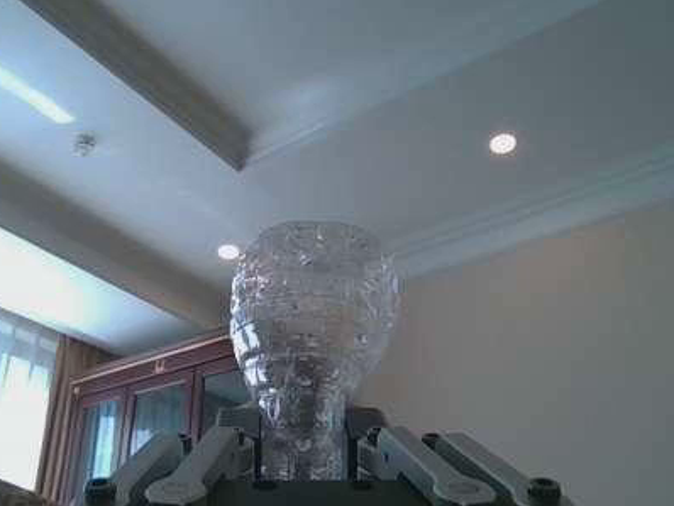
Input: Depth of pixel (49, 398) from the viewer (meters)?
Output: It's roughly 3.890 meters from the lens.
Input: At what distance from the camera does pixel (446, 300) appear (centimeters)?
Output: It's 331.2 centimeters away.
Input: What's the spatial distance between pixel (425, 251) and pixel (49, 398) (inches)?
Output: roughly 95.5 inches
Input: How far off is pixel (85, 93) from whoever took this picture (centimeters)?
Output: 256.8 centimeters from the camera.
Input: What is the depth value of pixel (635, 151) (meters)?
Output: Close to 3.049 meters.
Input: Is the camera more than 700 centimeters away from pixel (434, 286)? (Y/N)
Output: N
